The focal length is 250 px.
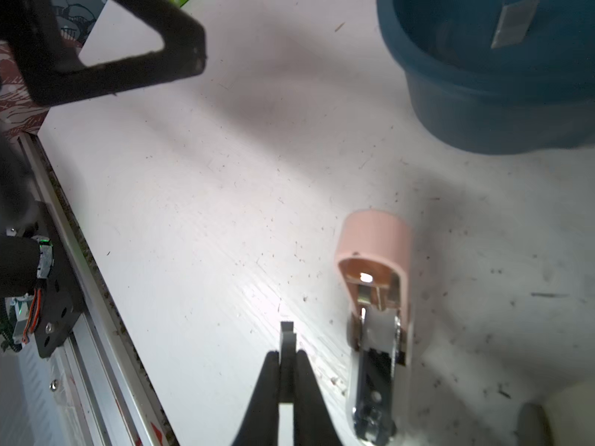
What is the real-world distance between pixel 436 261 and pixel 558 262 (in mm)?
44

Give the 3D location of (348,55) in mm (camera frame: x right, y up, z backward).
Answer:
(34, 106, -169)

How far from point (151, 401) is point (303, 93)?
0.252m

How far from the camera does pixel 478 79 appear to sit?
0.240 feet

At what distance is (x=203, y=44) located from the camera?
0.286ft

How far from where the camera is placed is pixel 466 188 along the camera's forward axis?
0.127 m

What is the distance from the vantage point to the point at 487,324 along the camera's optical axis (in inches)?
4.52

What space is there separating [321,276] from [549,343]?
0.325ft

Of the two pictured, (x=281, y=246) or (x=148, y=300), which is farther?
(x=148, y=300)

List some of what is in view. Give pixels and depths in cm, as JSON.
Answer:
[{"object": "opened pink stapler", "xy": [378, 278], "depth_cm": 7.7}, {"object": "staple strip", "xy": [287, 339], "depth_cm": 9.7}]

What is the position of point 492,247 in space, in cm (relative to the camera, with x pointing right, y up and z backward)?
(8.8, -1.0, -11.9)

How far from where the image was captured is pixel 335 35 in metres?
0.177

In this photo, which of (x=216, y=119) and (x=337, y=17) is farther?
(x=216, y=119)

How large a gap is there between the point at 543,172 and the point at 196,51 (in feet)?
0.501

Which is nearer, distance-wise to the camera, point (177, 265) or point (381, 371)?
point (381, 371)

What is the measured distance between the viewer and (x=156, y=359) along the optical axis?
0.194 metres

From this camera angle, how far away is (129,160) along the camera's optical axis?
26.1cm

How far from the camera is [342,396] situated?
0.134m
